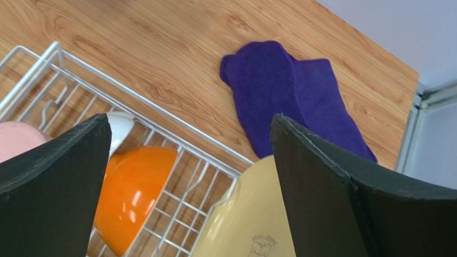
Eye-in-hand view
If a curtain were drawn across the photo starting from the left edge, would the orange bowl at 139,168 be hidden before the centre is?
yes
To push the rack at 55,90 off the farther of the photo's left and right edges, which side of it do I poke, left or right?
left
